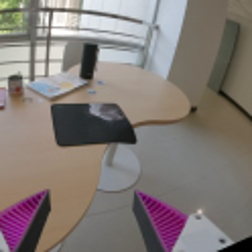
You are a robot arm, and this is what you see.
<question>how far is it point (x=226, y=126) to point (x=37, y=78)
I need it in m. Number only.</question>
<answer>3.10</answer>
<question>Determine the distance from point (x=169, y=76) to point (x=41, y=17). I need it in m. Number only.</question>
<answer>1.68</answer>
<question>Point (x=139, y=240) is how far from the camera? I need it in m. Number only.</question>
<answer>1.02</answer>
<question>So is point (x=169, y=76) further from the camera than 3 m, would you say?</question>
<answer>No.</answer>
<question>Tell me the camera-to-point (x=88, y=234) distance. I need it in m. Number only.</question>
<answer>0.97</answer>
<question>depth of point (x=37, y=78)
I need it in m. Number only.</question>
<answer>1.93</answer>
